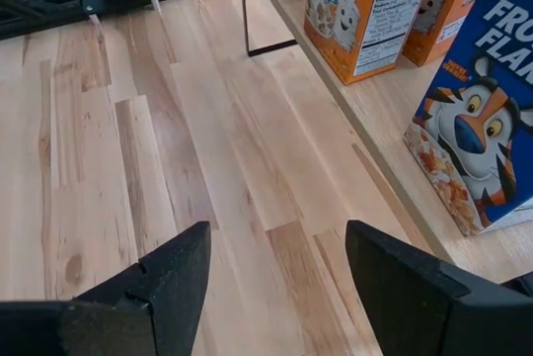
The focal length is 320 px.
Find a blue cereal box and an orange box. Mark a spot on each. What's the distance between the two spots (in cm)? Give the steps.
Blue cereal box: at (484, 133), depth ≈ 14.2 cm
Orange box: at (356, 29), depth ≈ 19.9 cm
Difference across the image ≈ 8.3 cm
Depth difference = 19.9 - 14.2 = 5.7 cm
Straight-line distance = sqrt(difference across the image^2 + depth difference^2) = sqrt(8.3^2 + 5.7^2) = 10.1 cm
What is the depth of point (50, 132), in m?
0.423
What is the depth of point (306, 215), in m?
0.343
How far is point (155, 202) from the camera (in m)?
0.361
